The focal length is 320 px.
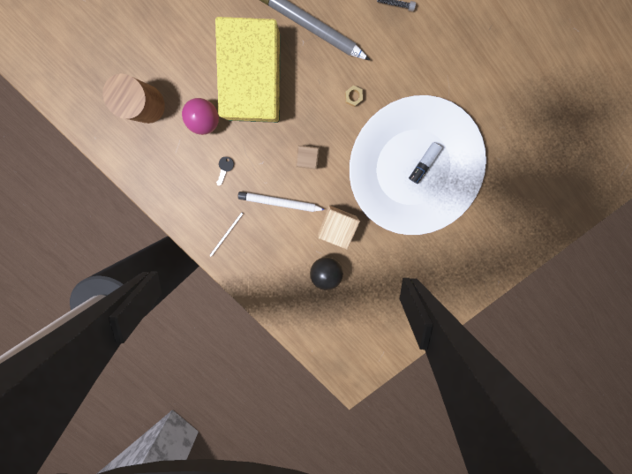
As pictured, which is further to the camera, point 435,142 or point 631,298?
point 631,298

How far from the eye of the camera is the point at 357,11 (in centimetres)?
36.3

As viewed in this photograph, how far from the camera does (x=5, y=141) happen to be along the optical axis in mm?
1034

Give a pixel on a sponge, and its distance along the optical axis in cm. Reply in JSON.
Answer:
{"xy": [248, 69], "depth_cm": 34.1}

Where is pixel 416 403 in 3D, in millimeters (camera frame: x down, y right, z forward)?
(662, 397, 1273)

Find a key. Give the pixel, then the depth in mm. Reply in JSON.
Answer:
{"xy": [224, 168], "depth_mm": 400}

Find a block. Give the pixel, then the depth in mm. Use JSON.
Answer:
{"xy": [307, 157], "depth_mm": 376}

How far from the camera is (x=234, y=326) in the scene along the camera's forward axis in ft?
3.90

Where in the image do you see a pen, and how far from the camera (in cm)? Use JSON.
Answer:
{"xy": [278, 201], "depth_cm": 40.3}

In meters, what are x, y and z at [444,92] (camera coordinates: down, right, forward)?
(-0.173, 0.153, 0.383)

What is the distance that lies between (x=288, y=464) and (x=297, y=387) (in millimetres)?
379

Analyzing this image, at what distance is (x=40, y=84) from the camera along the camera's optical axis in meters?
0.38

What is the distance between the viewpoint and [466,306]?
449 mm

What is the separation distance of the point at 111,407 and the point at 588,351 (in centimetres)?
186.1

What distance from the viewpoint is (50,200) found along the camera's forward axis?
3.539 feet

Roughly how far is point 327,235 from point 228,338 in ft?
3.17

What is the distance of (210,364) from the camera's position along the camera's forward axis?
122.8 centimetres

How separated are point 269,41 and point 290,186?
158mm

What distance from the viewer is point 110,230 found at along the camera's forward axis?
3.621 feet

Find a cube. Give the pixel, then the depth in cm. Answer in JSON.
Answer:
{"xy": [338, 227], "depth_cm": 38.3}

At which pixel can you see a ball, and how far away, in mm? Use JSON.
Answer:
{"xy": [326, 273], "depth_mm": 392}

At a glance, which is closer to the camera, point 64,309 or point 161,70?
point 161,70
